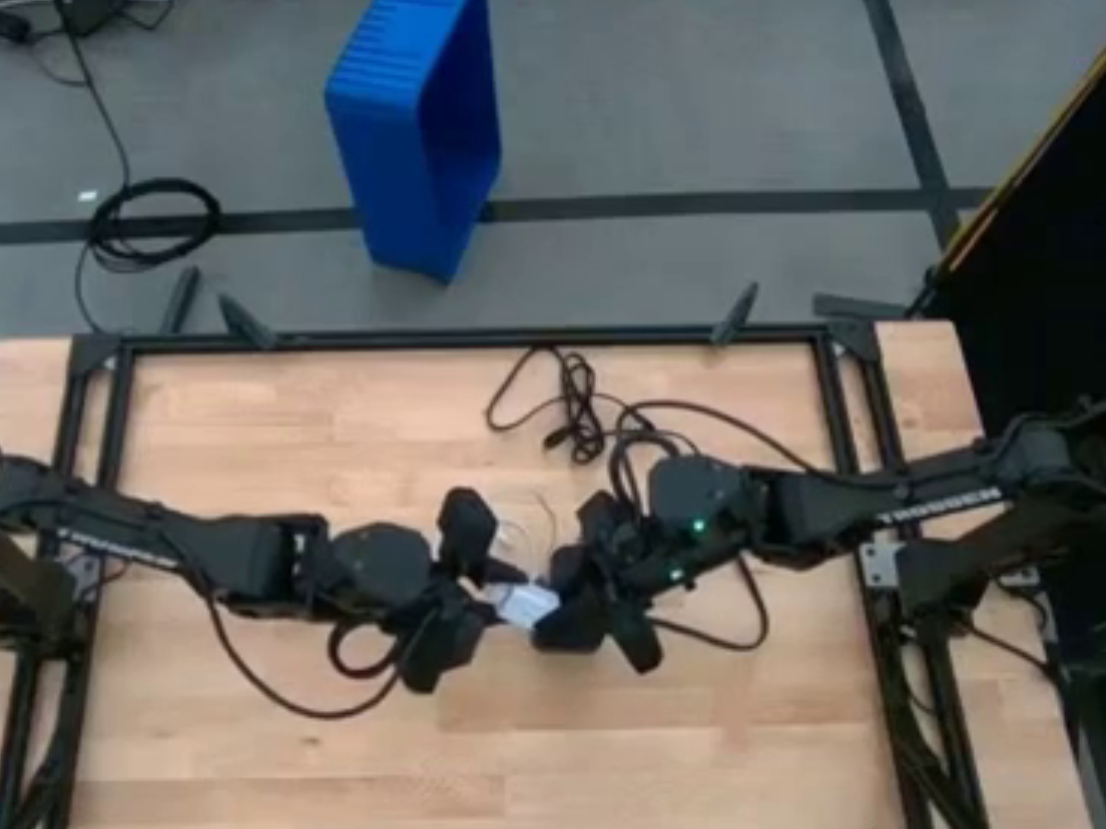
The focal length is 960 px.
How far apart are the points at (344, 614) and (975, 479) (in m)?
0.49
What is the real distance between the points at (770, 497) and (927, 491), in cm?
12.4
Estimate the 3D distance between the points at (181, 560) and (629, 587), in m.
0.38
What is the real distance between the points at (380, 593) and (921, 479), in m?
0.42
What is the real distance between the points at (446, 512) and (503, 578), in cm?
8.4
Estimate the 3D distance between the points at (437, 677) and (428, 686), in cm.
1.2
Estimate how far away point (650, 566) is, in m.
0.83
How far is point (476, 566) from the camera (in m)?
0.83
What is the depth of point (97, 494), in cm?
69.8
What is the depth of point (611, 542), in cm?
79.3
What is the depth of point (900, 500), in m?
0.74
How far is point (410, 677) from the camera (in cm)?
85.3
